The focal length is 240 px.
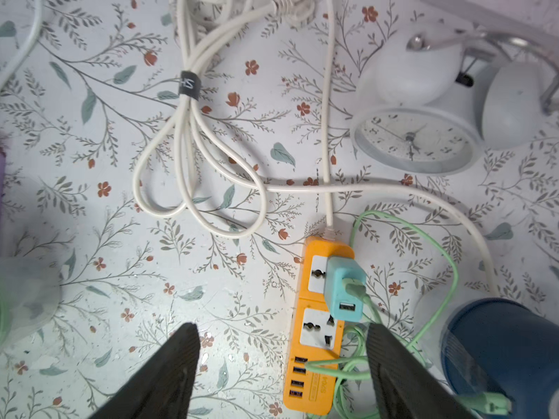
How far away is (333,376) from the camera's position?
23.5cm

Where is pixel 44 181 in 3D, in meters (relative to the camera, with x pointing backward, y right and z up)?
(-0.274, -0.272, 0.030)

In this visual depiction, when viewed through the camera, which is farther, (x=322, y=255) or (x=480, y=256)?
(x=480, y=256)

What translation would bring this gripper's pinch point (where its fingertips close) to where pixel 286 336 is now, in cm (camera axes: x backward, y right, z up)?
(-17.0, 0.6, -8.4)

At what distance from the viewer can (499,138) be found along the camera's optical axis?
144 millimetres

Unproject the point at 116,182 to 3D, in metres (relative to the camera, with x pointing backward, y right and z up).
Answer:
(-0.272, -0.188, 0.030)

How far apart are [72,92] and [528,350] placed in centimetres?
47.6

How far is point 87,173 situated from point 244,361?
10.59 inches

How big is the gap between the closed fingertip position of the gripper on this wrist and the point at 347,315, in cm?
11.1

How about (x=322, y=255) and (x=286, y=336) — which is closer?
(x=322, y=255)

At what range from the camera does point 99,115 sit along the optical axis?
0.894ft

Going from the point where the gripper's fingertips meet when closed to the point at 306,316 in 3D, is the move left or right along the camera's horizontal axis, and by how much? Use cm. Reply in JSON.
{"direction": "right", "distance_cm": 2.5}

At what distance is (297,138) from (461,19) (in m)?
0.23

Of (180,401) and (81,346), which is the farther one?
(81,346)

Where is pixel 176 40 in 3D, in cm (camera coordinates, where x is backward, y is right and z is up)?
(-26.9, -11.8, 18.2)

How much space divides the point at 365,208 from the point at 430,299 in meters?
0.12

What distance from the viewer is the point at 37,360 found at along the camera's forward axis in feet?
0.90

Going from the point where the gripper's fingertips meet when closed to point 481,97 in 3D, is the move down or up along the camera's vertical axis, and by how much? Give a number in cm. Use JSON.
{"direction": "up", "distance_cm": 11.7}

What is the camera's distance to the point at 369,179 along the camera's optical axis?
264 mm

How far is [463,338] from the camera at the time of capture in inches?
7.39

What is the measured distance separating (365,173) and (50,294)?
1.209 ft

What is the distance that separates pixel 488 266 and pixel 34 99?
0.54 m

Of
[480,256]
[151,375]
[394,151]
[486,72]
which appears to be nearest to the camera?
[151,375]

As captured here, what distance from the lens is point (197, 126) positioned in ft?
0.81

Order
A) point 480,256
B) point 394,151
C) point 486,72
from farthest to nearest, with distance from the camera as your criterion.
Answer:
point 480,256
point 394,151
point 486,72

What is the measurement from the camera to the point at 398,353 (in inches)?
3.00

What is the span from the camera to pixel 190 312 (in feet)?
0.88
